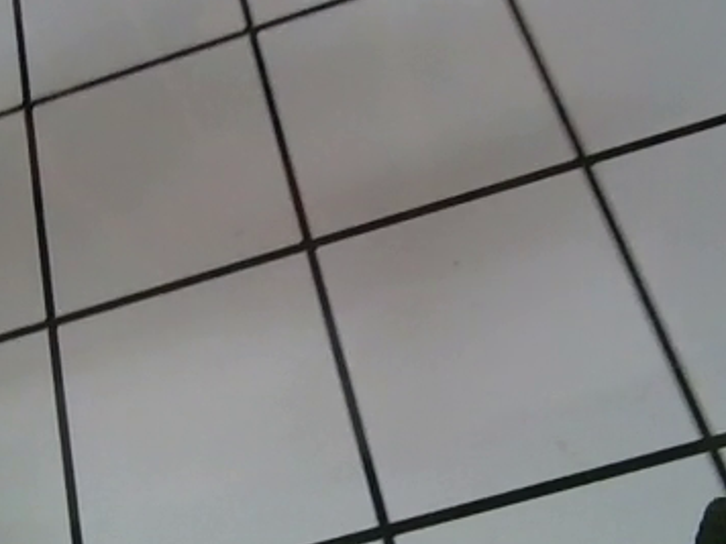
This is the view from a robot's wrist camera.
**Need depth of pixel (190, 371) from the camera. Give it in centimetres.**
around 27.6 cm

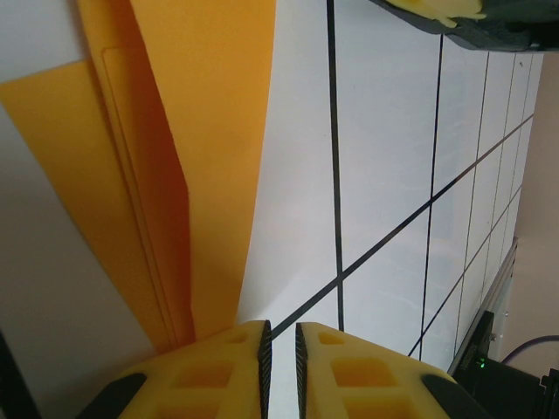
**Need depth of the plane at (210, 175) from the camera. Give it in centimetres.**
around 7.8 cm

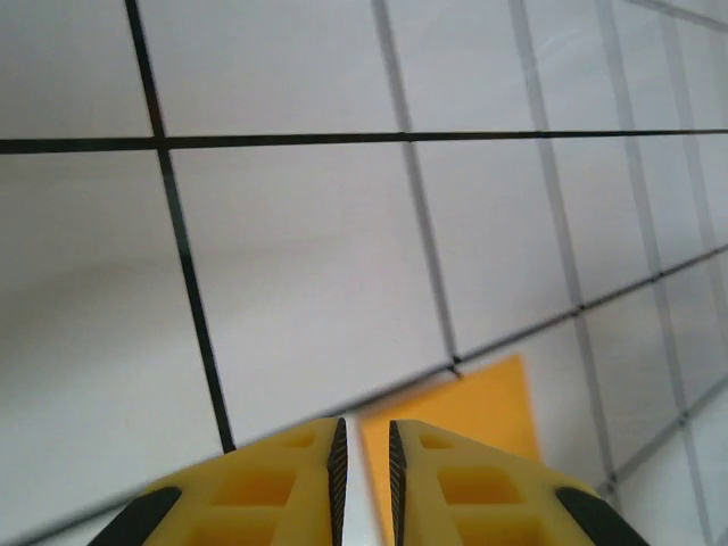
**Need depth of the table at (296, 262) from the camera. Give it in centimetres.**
around 15.9 cm

